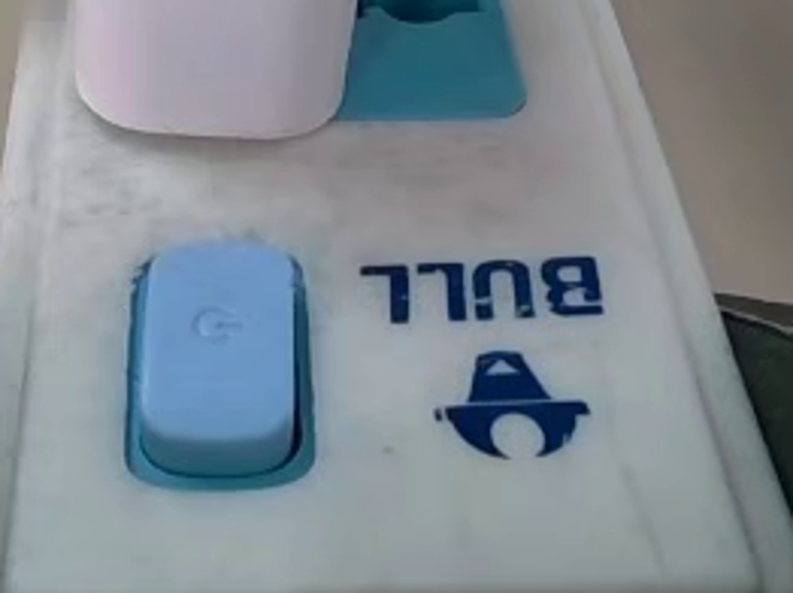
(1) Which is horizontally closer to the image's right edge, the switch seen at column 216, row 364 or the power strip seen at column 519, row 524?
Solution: The power strip
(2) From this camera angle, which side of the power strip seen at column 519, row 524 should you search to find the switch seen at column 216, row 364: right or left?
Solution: Left
